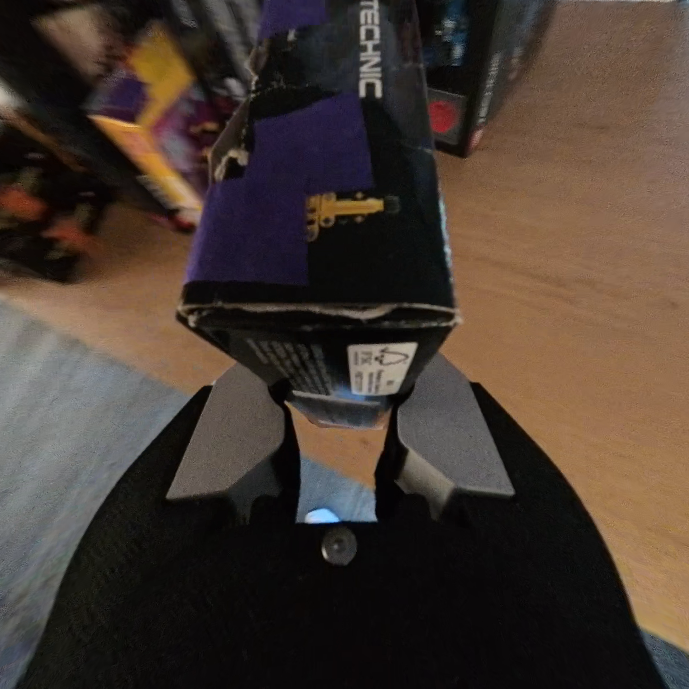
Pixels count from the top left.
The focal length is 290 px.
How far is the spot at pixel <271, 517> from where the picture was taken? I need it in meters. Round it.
Somewhere near 0.06 meters.

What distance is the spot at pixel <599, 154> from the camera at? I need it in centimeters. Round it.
The camera is 29 centimeters from the spot at pixel <599, 154>.

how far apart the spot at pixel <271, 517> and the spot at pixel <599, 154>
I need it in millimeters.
They're about 421 millimeters apart.

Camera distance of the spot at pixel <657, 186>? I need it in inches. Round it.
11 inches.

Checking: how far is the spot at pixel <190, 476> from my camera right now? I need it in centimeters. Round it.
7 centimeters or so.

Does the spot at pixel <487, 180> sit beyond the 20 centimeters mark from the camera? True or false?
True

